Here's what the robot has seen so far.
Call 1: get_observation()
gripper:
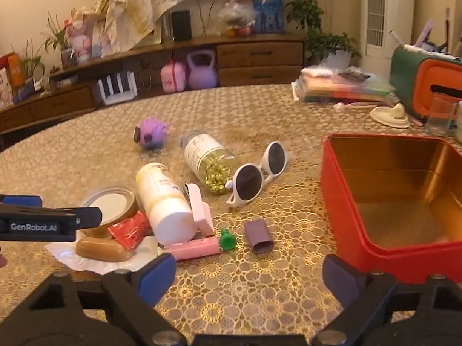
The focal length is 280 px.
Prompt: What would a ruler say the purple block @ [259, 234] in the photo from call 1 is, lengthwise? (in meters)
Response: 0.036 metres

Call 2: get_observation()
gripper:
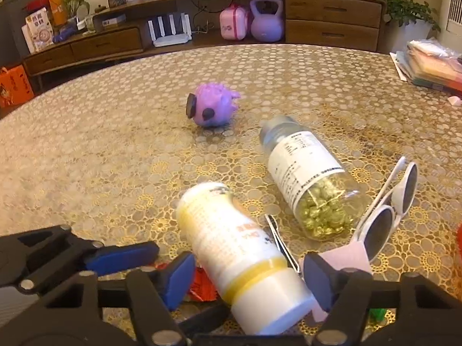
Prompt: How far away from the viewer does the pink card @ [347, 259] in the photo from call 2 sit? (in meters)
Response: 0.158 metres

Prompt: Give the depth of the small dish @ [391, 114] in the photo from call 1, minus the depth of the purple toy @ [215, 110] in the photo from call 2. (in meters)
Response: 0.236 metres

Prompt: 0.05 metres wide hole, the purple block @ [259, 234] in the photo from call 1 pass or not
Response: yes

